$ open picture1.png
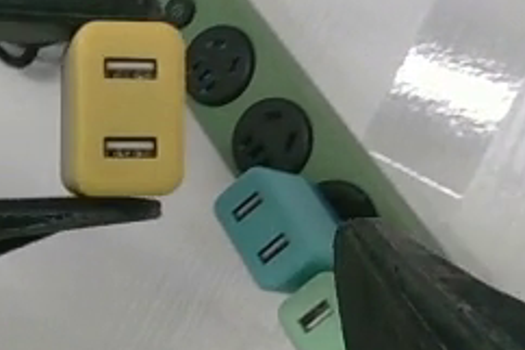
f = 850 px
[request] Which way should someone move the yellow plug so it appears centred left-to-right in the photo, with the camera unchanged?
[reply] Right
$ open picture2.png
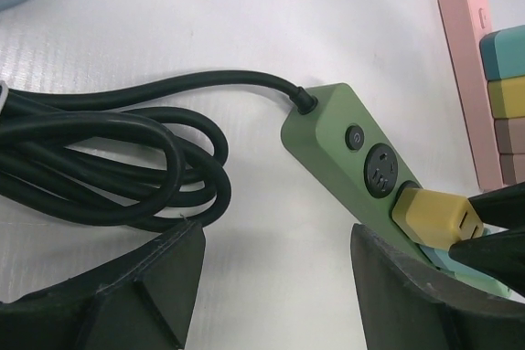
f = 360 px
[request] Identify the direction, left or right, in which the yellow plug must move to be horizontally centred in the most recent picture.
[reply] Left
